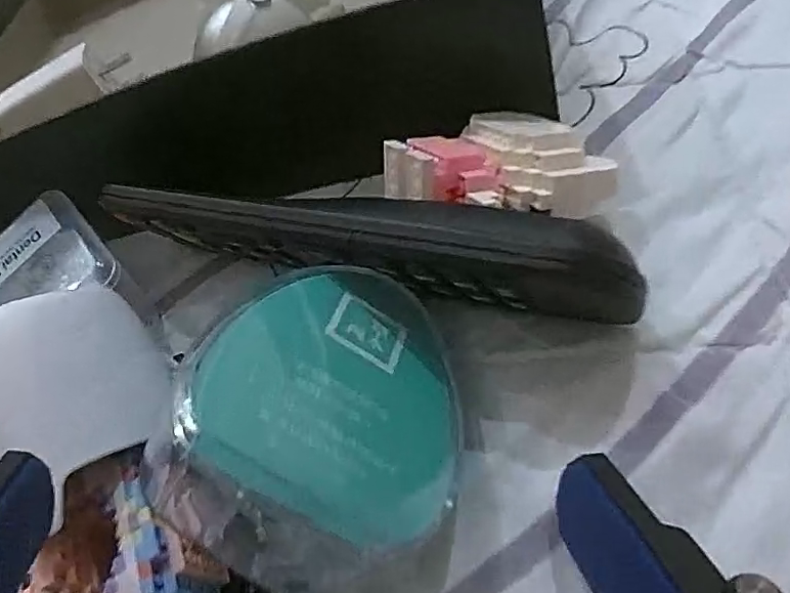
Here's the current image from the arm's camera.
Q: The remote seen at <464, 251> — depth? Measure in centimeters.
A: 12.2 centimeters
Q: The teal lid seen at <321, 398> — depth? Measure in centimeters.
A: 11.0 centimeters
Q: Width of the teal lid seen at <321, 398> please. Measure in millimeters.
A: 52 millimeters
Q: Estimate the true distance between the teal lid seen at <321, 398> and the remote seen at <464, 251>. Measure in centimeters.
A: 4.1 centimeters
